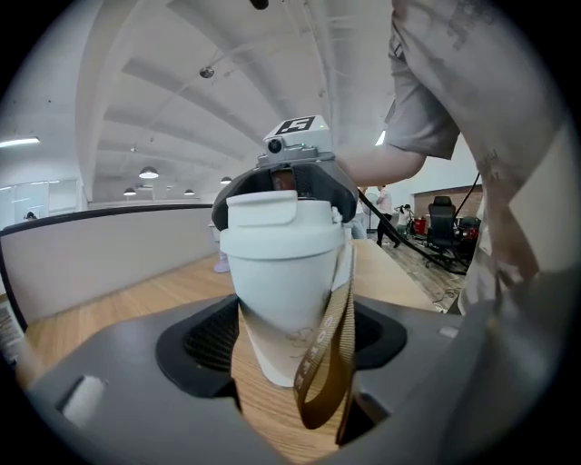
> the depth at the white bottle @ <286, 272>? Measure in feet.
about 0.2 feet
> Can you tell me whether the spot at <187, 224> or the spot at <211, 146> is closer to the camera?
the spot at <187, 224>
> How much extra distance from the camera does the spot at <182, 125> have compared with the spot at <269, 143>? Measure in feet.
about 8.5 feet
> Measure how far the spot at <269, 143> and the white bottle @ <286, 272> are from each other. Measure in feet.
about 0.5 feet
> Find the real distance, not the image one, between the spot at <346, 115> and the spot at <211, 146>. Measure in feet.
about 15.3 feet
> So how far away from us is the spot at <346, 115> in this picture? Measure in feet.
about 9.8 feet
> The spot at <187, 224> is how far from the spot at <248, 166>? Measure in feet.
about 20.0 feet
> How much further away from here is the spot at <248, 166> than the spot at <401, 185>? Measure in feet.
about 5.4 feet
